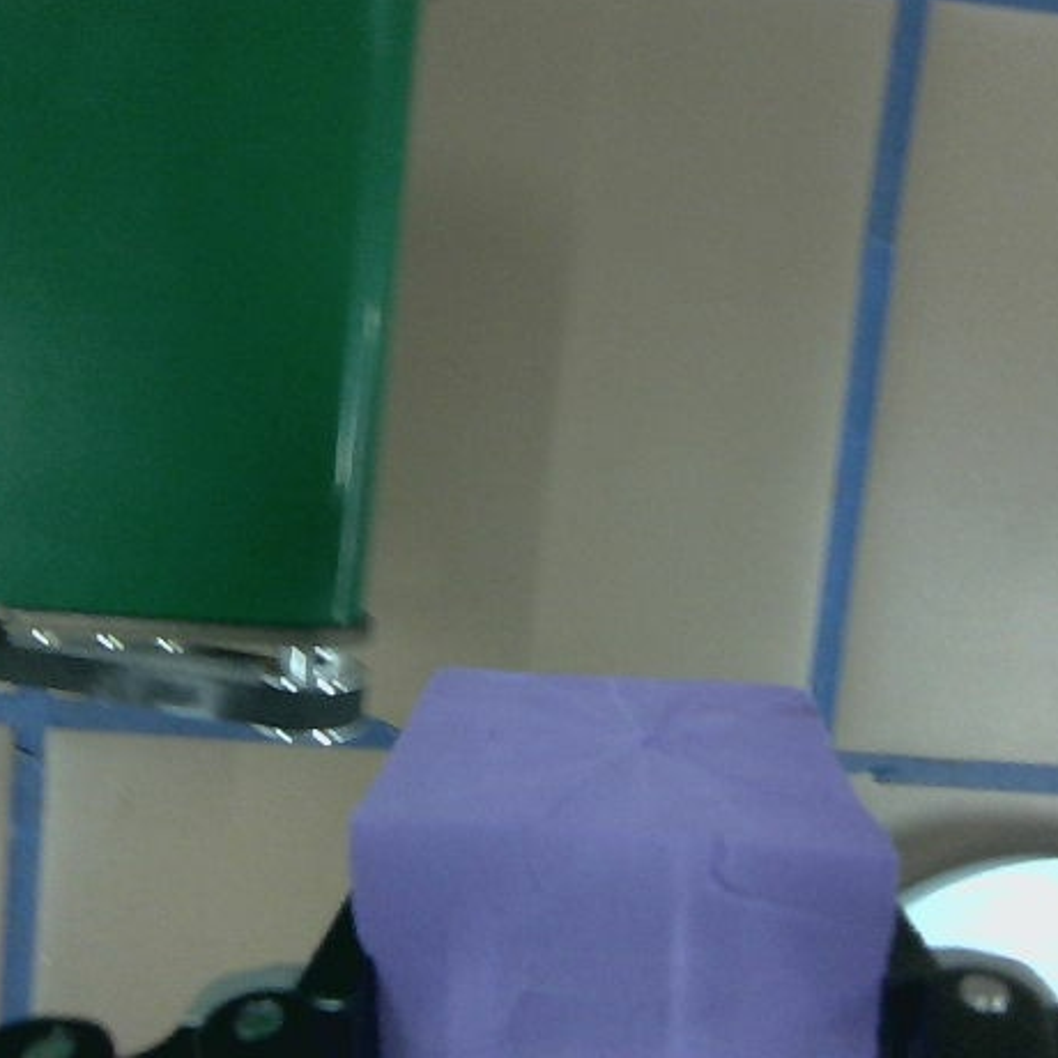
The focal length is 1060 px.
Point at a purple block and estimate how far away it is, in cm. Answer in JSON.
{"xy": [610, 868], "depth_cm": 12.3}
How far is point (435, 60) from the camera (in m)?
0.319
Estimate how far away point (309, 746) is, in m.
0.353
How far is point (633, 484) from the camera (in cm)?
34.6
